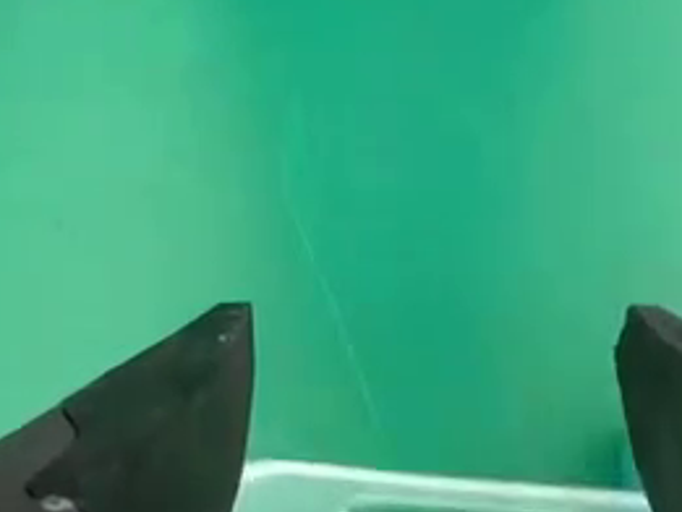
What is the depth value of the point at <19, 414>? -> around 0.267 m
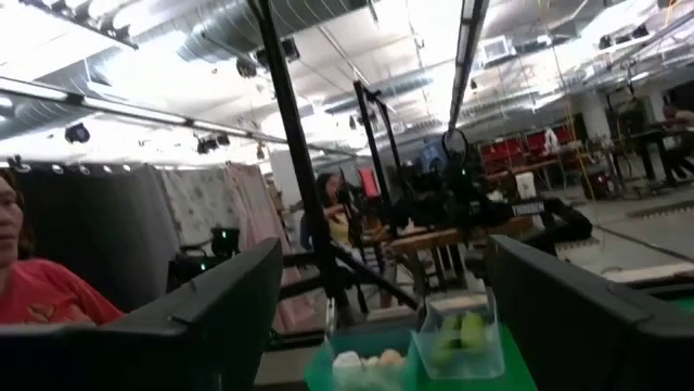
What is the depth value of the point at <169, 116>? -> around 3.904 m
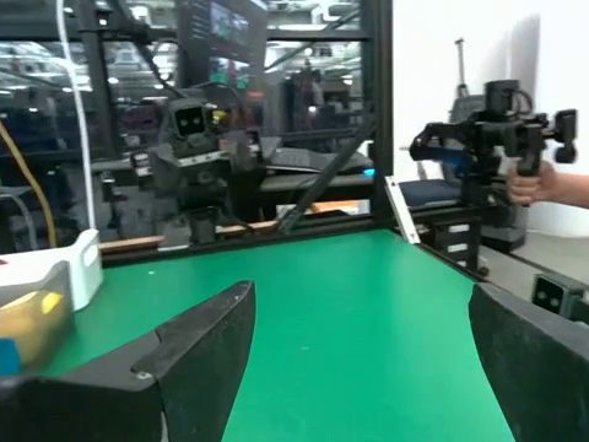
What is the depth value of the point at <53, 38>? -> around 2.953 m
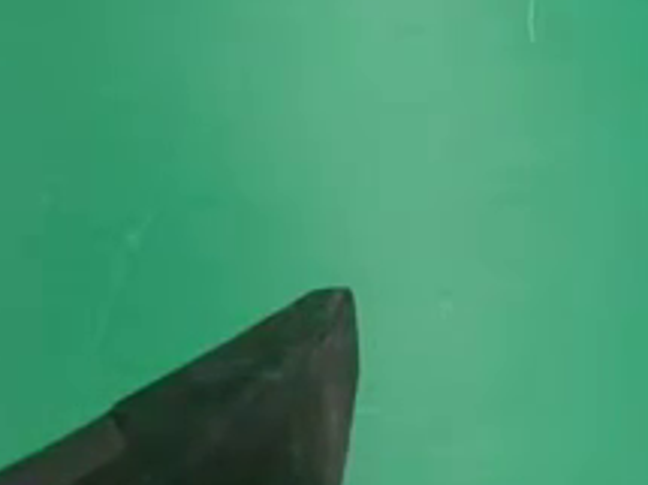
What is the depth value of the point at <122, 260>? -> around 0.328 m
